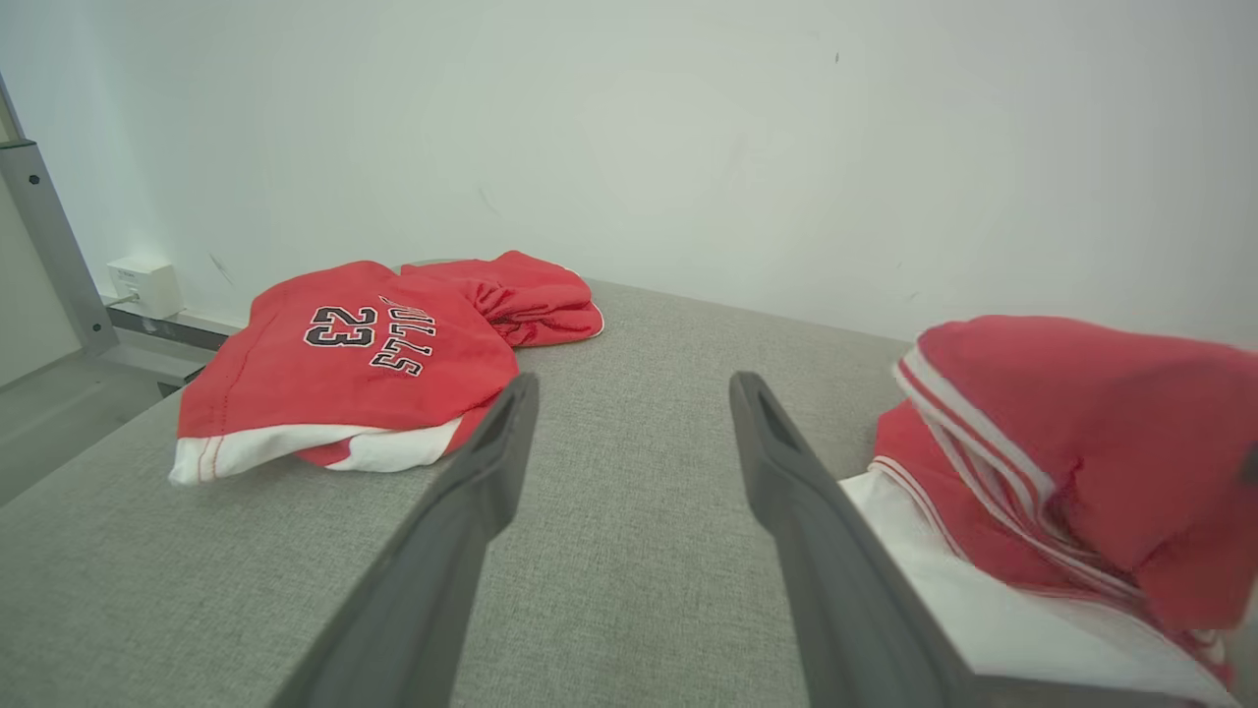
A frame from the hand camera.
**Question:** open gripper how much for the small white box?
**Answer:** In reality, the small white box is 9.6 cm wide.

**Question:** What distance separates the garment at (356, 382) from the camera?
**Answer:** The estimated depth of the garment at (356, 382) from the camera is 23.3 cm.

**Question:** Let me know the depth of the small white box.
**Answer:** The range from the camera to the small white box is 71.4 cm.

